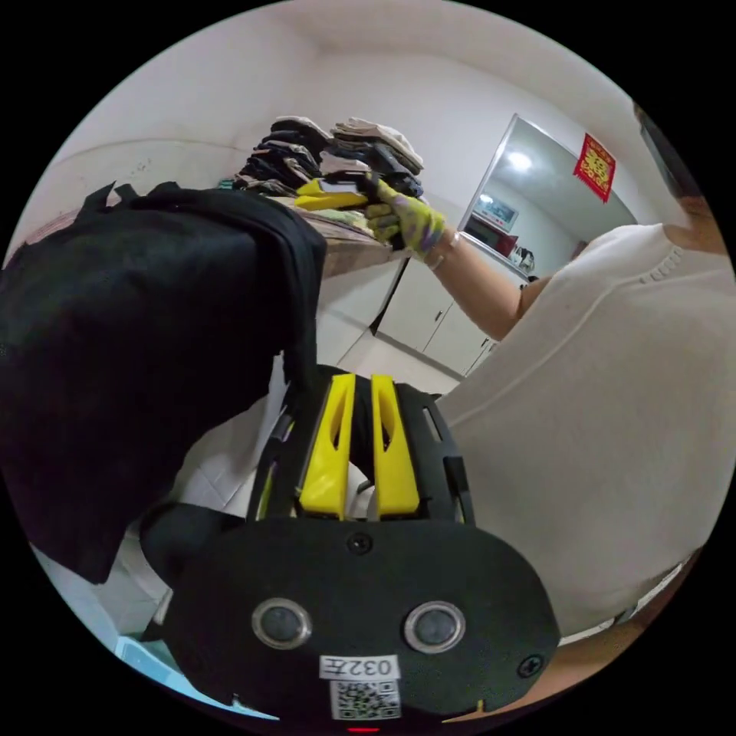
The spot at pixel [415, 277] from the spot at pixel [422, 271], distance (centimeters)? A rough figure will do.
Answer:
6 centimeters
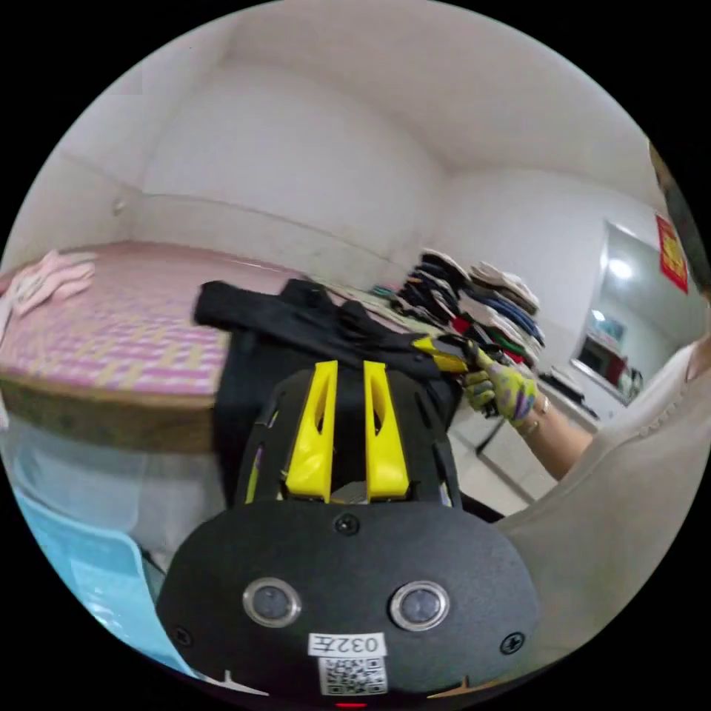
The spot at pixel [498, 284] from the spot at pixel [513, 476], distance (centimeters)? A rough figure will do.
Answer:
140 centimeters
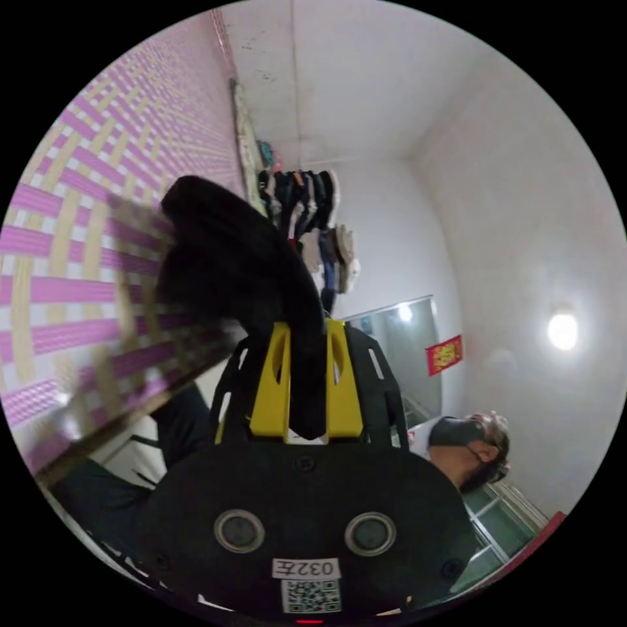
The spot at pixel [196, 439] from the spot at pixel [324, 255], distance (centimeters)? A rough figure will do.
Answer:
82 centimeters
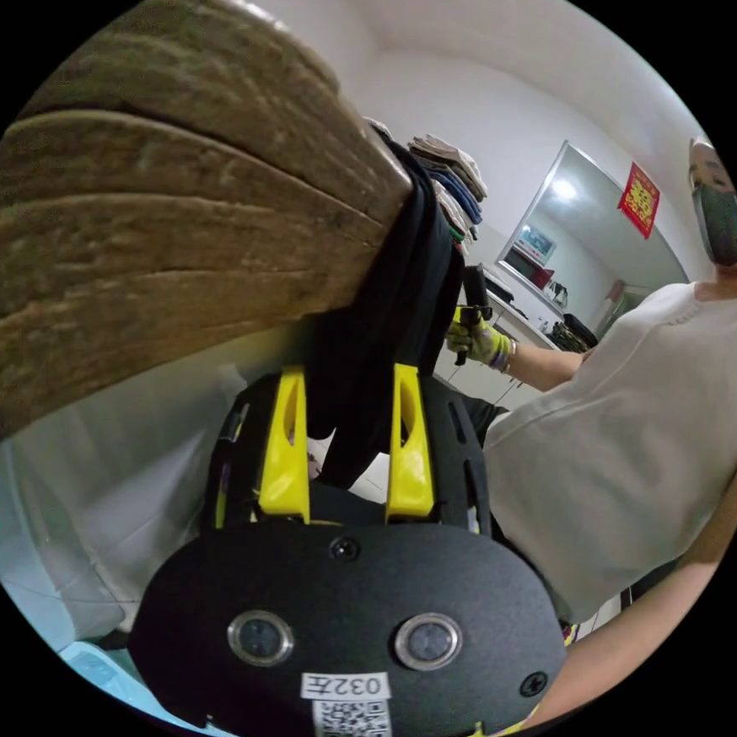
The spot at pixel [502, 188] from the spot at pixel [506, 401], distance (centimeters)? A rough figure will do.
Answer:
164 centimeters
